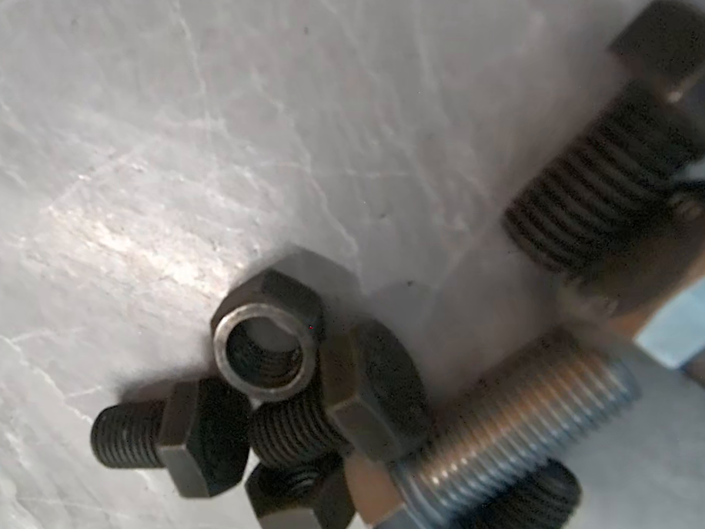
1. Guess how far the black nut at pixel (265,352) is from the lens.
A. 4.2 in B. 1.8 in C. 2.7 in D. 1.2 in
A
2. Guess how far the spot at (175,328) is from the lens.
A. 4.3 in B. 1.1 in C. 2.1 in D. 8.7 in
A
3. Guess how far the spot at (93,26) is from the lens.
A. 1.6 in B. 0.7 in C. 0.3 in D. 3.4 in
D
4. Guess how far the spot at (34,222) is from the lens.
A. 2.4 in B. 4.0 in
B
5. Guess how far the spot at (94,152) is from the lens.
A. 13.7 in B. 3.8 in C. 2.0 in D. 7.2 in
B
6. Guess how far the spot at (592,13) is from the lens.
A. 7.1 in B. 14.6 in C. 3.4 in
C
